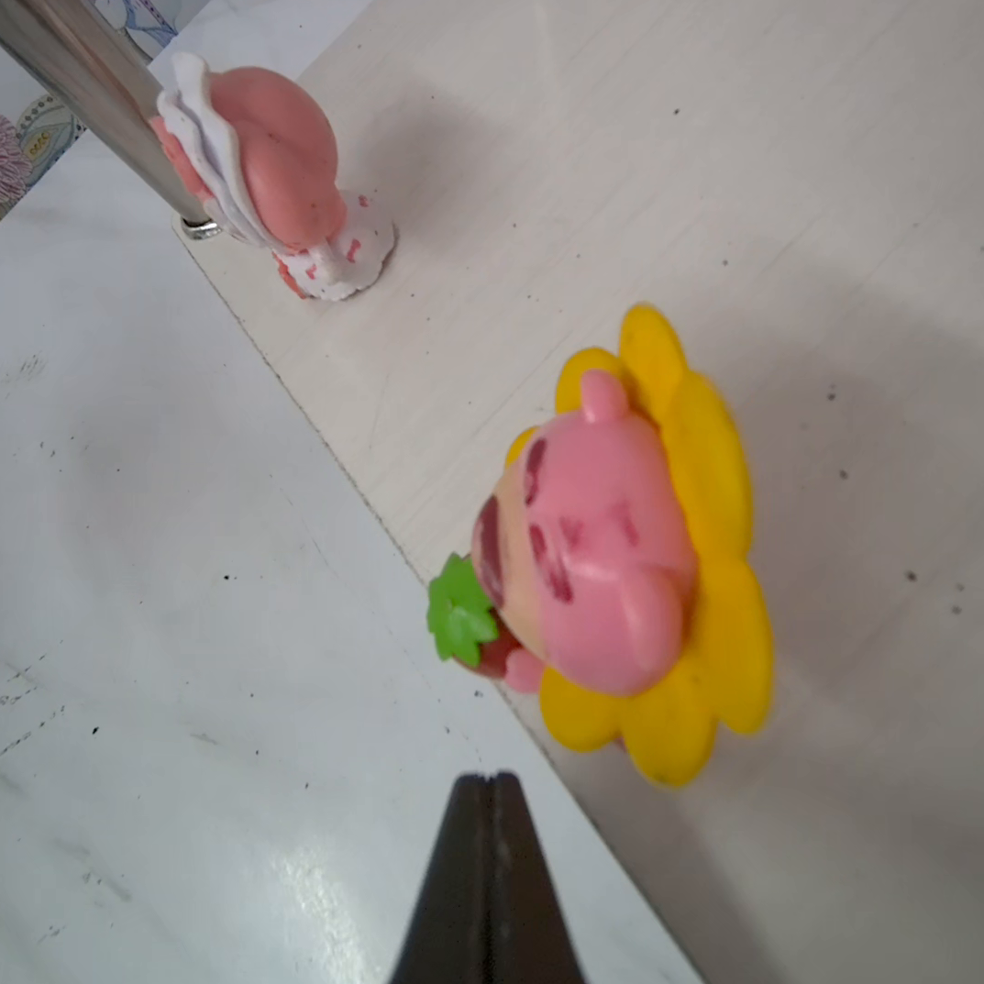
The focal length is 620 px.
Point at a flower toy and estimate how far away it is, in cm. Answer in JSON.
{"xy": [604, 605], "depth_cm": 7.3}
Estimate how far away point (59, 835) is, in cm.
23.2
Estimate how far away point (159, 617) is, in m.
0.253
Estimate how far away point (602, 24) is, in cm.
18.3
